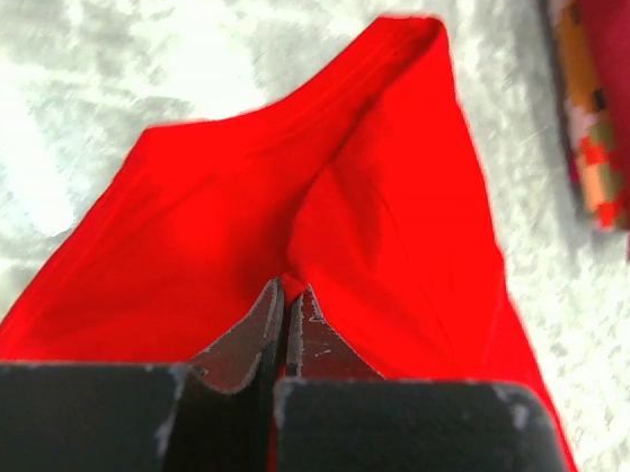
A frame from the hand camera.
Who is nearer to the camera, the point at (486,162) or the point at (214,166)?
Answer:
From the camera's viewpoint, the closer of the point at (486,162) and the point at (214,166) is the point at (214,166).
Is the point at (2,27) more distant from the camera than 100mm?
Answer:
Yes.
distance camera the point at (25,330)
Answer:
The camera sees the point at (25,330) at a depth of 220mm.
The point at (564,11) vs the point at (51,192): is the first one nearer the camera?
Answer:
No.
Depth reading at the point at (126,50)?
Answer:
The point at (126,50) appears at a camera distance of 224mm.
